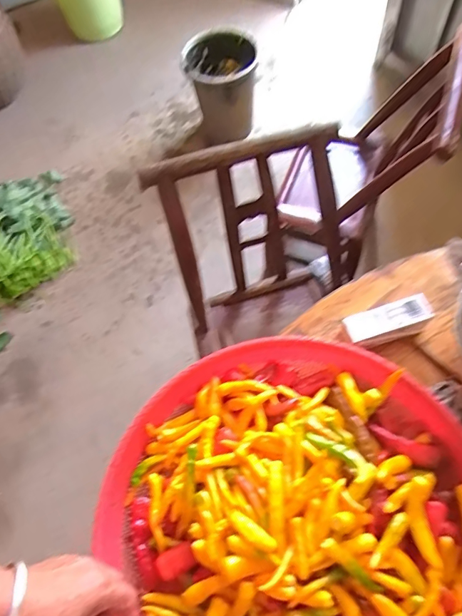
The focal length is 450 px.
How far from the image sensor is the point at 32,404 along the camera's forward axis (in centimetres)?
132.7

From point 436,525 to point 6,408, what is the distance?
1.199m

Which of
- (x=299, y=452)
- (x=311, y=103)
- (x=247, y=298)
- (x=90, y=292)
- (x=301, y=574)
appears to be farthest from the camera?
(x=311, y=103)

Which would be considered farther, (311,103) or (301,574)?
(311,103)

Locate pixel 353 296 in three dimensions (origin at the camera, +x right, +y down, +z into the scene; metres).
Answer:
(0.192, -0.018, 0.709)

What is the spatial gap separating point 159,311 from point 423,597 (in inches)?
43.47

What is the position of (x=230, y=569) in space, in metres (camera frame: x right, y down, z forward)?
(0.000, 0.286, 0.493)

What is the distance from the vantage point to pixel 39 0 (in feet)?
7.621

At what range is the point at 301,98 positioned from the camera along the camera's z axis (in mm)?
1907

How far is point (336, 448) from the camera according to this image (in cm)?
53.7

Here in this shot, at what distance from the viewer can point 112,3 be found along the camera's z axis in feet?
6.822

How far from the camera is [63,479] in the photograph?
1.234 m

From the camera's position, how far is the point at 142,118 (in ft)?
6.251

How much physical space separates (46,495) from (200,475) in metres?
0.861

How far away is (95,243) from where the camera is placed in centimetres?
159.0

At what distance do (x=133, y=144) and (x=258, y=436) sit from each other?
1506 mm

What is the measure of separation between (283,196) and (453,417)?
0.814m

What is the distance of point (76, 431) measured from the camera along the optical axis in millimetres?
1294

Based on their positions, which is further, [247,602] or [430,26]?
[430,26]

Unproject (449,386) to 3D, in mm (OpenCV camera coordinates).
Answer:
(296, 107, 610)

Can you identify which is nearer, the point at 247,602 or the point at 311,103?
the point at 247,602

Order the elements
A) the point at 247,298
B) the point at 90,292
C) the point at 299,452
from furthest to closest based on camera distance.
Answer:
1. the point at 90,292
2. the point at 247,298
3. the point at 299,452

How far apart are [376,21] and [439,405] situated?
2.261 metres
